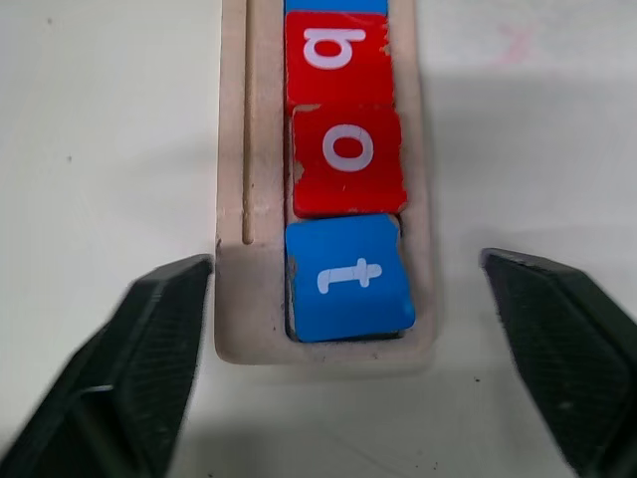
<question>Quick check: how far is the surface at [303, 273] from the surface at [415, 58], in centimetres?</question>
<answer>8</answer>
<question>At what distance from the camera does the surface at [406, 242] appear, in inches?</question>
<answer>5</answer>
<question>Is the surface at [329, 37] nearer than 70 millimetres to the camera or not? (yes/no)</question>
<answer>No</answer>
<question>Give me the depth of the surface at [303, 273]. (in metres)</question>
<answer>0.10</answer>
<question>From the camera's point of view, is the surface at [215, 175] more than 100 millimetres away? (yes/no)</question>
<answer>Yes</answer>
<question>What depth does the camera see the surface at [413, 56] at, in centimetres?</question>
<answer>13</answer>
